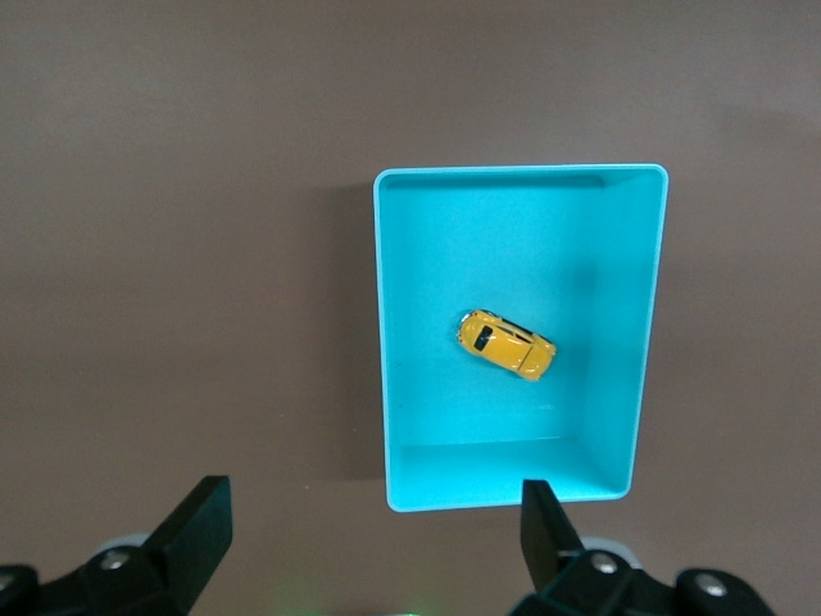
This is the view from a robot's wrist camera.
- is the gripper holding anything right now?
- No, the jaws are open with nothing between them.
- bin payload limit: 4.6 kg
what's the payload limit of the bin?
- 4.6 kg
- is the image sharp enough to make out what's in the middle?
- Yes, the middle of the image is in clear focus.
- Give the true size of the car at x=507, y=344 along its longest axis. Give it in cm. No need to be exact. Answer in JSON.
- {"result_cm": 11}
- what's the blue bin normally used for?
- holding or sorting small items
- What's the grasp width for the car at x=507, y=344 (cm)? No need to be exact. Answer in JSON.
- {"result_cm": 5}
